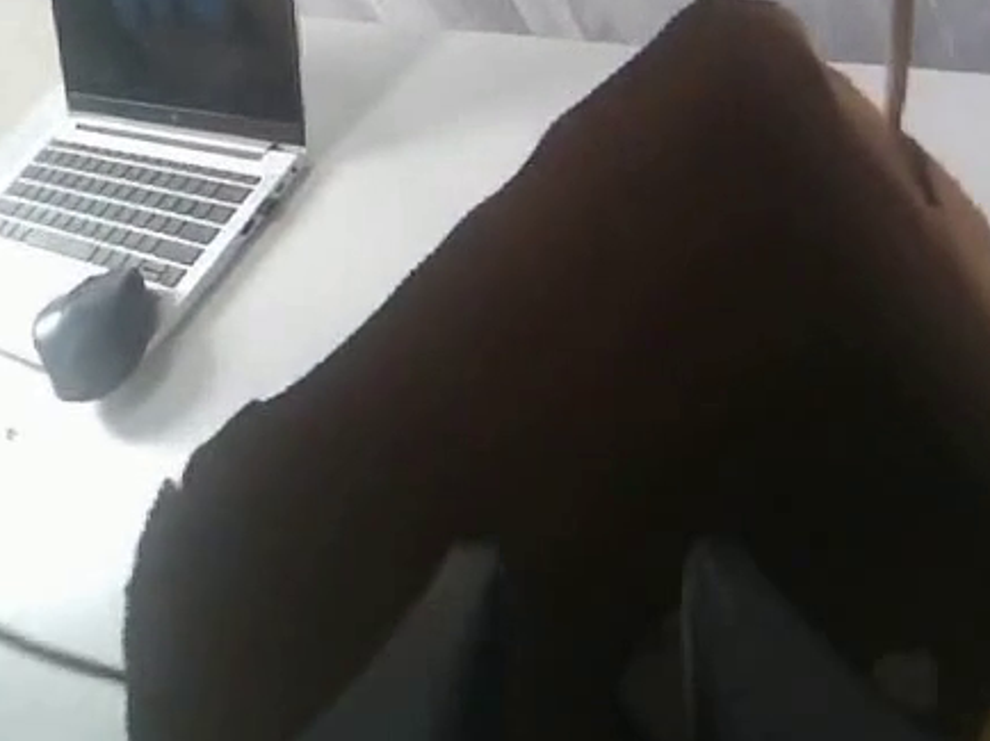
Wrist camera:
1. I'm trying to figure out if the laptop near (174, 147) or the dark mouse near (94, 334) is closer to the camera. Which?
dark mouse
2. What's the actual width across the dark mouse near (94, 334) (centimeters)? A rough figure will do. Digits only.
8
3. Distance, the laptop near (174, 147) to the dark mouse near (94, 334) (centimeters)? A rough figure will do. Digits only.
22
